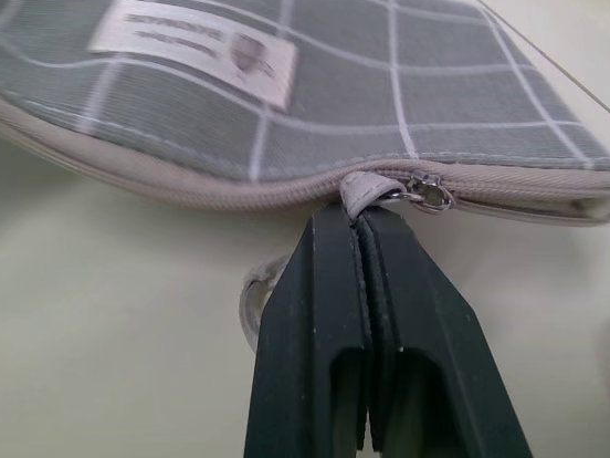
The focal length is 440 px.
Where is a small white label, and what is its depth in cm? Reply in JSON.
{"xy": [243, 56], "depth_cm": 12.1}
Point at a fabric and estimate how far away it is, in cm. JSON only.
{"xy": [408, 75], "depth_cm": 13.7}
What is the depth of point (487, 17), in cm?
18.8
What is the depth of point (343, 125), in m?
0.12
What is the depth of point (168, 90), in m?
0.11
